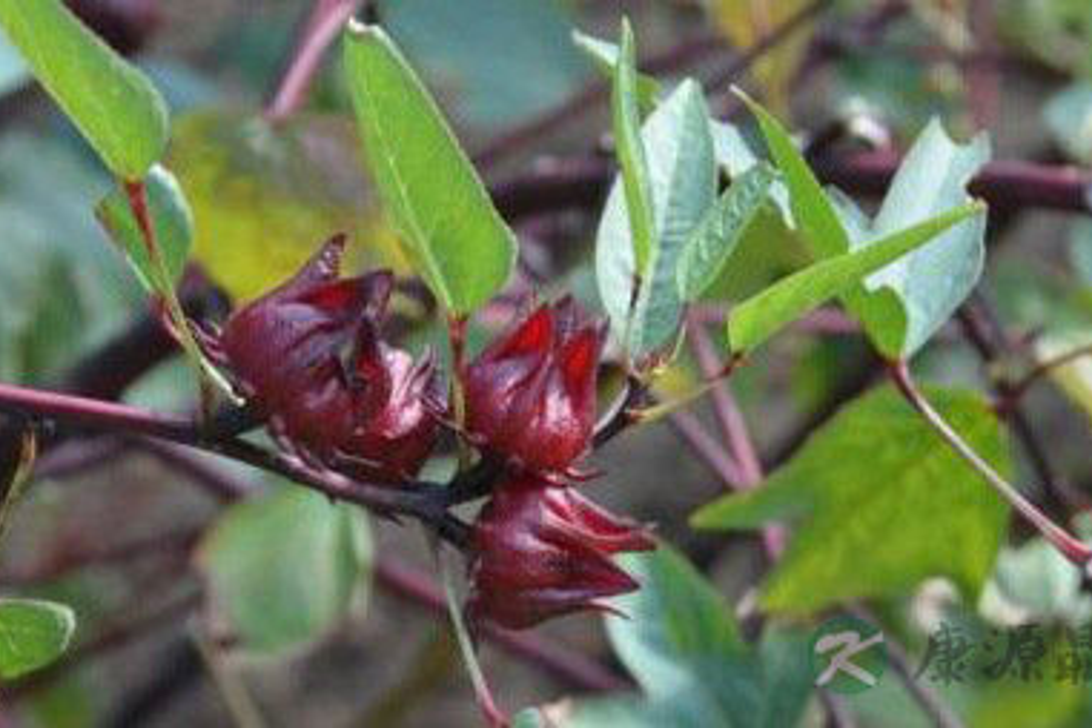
The distance from the camera to the plant stem at [990, 471] is 35 inches.
From the camera's viewpoint, the closer of the branch at [867, 182] and the roselle fruit at [333, 374] is the roselle fruit.
In camera coordinates, the point at [494, 468] has a depth of 32 inches.
The green leaf at [878, 503] lies at roughly 41 inches from the camera.
